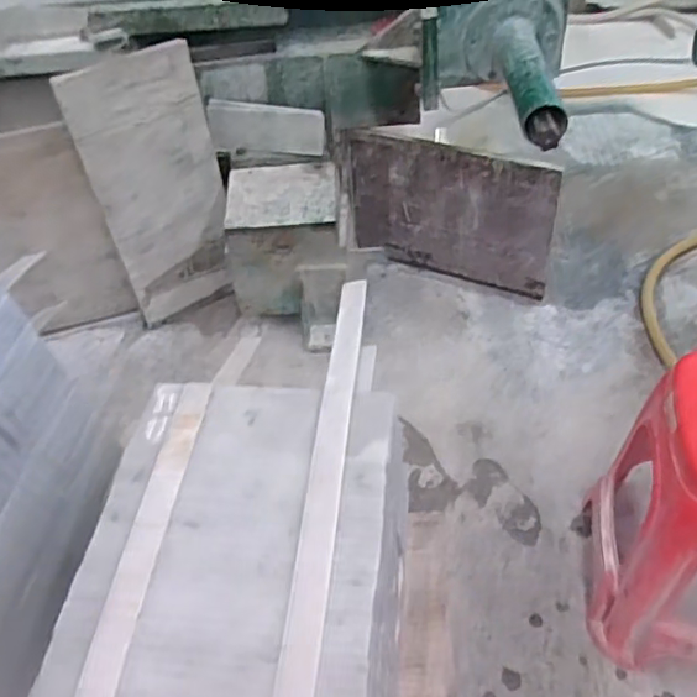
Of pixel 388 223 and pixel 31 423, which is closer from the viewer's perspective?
pixel 31 423

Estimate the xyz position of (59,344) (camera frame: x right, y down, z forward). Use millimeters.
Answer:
(-802, -12, 1961)

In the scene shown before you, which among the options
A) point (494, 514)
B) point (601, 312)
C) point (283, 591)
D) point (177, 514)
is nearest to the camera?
point (283, 591)

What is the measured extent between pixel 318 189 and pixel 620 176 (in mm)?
1147

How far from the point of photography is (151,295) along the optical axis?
1.93 metres

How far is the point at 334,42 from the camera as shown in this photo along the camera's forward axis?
69.55 inches

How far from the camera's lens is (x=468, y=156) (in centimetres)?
171.3

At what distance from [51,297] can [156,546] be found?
4.511ft

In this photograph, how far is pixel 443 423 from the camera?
1663 mm

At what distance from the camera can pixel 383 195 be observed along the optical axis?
1935mm

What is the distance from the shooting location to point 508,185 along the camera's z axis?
1.72 meters

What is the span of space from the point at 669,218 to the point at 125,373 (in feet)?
5.40

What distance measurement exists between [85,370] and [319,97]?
3.179 ft

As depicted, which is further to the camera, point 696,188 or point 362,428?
point 696,188

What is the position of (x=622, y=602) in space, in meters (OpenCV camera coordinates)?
(0.466, 0.433, 1.202)

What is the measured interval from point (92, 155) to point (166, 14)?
1.194 feet

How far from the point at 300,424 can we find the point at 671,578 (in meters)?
0.67

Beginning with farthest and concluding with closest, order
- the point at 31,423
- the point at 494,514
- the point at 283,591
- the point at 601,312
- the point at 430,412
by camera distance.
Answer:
the point at 601,312, the point at 430,412, the point at 494,514, the point at 31,423, the point at 283,591

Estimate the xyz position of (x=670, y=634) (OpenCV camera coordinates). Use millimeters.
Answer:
(535, 475, 1172)

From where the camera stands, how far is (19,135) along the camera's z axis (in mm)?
1654

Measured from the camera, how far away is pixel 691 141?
2374 mm

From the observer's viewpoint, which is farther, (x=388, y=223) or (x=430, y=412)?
(x=388, y=223)

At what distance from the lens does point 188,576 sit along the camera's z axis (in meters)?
0.70
